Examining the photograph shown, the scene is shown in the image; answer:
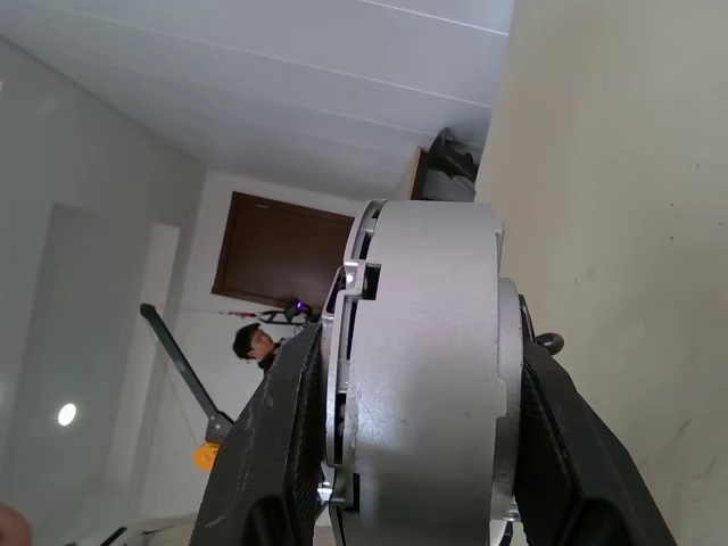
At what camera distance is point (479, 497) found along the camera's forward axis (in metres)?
0.070

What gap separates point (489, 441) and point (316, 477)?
0.029 m

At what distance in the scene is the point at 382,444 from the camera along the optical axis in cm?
7.2

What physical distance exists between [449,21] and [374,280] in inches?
41.51

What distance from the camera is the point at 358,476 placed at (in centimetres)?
7.4

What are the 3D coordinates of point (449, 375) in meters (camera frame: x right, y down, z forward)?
(0.015, 0.016, 0.072)

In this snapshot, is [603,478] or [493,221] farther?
[493,221]

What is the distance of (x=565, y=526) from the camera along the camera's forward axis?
0.063 m

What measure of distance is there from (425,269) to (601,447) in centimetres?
3.8

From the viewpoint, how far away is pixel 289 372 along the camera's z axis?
7.6 cm

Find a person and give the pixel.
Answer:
(247, 341)

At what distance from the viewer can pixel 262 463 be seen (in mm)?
62

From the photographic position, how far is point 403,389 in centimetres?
7.2

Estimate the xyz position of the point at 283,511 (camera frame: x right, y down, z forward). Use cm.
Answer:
(-1.0, 3.2, 6.0)

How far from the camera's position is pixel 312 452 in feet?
0.241
